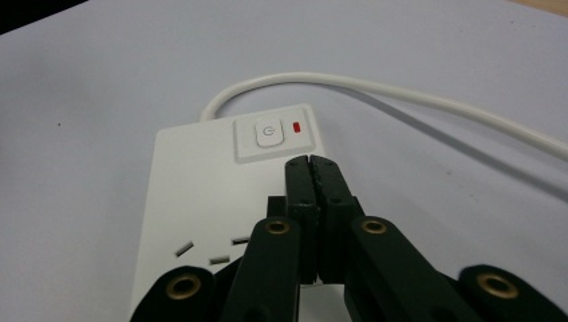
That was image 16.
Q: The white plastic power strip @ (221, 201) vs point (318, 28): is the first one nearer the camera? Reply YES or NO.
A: YES.
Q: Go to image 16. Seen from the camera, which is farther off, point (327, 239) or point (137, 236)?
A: Point (137, 236).
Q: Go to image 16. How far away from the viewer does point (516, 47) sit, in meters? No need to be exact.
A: 0.20 meters.
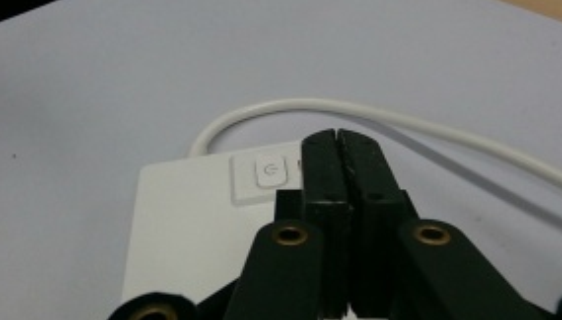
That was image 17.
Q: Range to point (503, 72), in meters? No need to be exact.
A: 0.25 meters.
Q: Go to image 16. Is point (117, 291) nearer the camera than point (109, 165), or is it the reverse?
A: Point (117, 291).
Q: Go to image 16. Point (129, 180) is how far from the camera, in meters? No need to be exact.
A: 0.17 meters.
